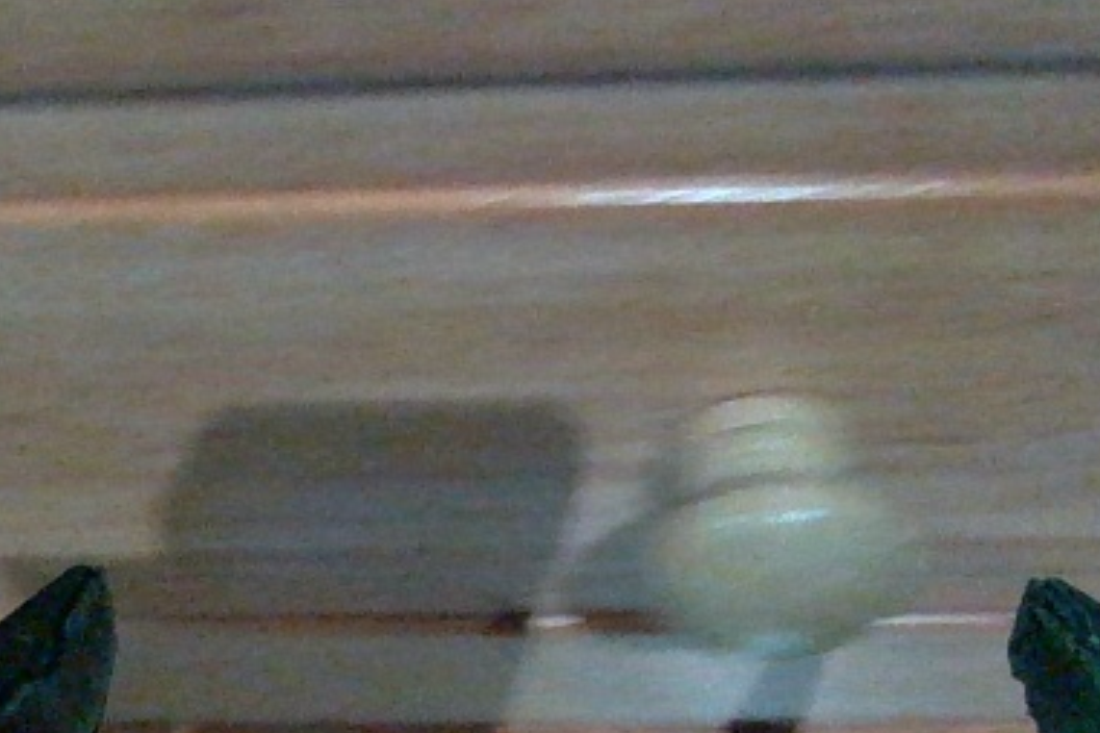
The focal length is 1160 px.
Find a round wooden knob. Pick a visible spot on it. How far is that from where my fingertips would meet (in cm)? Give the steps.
Where the fingertips would meet: pixel (553, 620), depth ≈ 10.2 cm
Round wooden knob: pixel (778, 555), depth ≈ 10.4 cm
Ahead = object depth - fingertip depth = 10.4 - 10.2 = 0.2 cm
Right of the fingertips ≈ 2.0 cm
Down from the fingertips ≈ -0.5 cm
Total distance = sqrt(ahead^2 + right^2 + down^2) = sqrt(0.2^2 + 2.0^2 + (-0.5)^2) = 2.1 cm
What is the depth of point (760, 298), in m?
0.098
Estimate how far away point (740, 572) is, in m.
0.105
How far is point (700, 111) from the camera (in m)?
0.085
